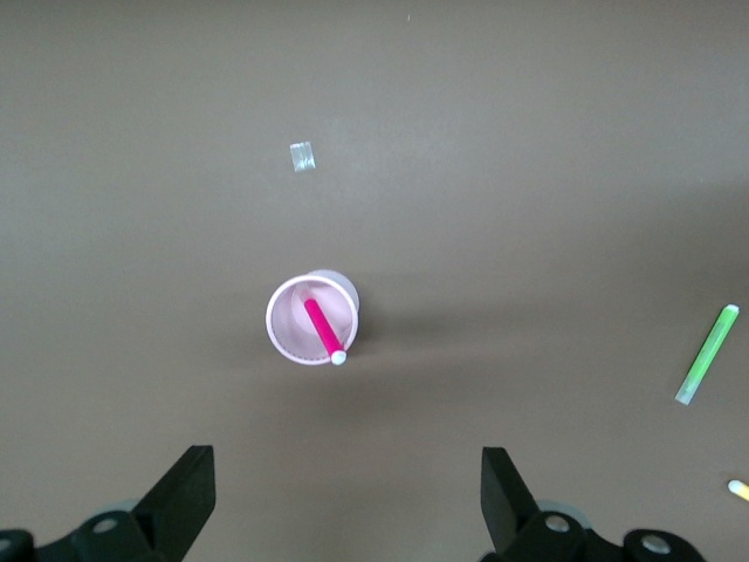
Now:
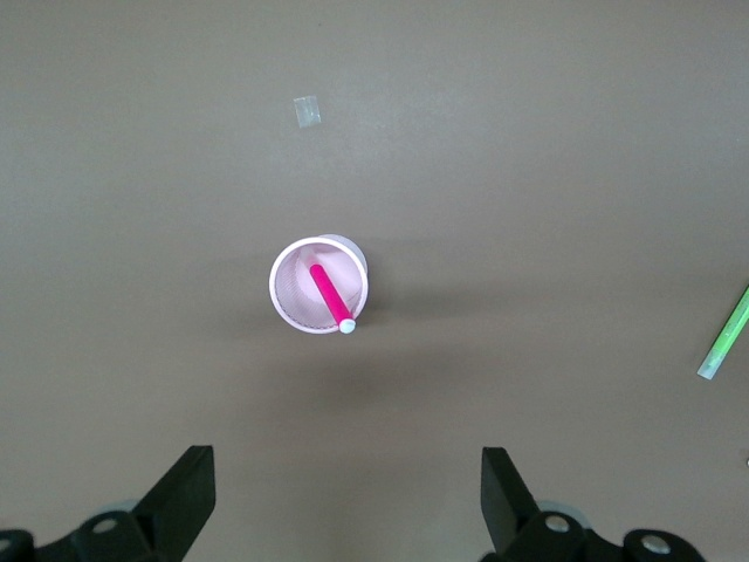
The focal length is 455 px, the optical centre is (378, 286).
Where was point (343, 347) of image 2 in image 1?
[336, 375]
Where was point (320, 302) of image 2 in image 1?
[313, 334]
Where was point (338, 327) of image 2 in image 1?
[330, 358]
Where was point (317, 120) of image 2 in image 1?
[311, 164]
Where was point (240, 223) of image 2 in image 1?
[239, 259]
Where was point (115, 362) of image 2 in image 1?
[119, 392]
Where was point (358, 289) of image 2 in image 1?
[349, 322]
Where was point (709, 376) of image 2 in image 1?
[686, 401]
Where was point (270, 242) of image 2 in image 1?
[268, 278]
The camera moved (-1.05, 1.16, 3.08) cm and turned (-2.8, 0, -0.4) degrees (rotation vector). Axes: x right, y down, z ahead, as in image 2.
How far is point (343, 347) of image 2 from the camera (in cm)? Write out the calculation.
Same point in image 1: (336, 375)
Lens distortion: small
With the camera's turn undone = (336, 375) rotated by (2.8, 0, 0.4) degrees = (336, 352)
Parallax in x = 336 - 343 = -7 px, too small to triangulate
Estimated depth ≈ 52.5 cm
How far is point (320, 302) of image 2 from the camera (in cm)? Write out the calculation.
Same point in image 1: (313, 334)
Lens distortion: small
With the camera's turn undone = (313, 334) rotated by (2.8, 0, 0.4) degrees = (313, 311)
Parallax in y = 311 - 302 = 9 px, too small to triangulate
Estimated depth ≈ 49.2 cm
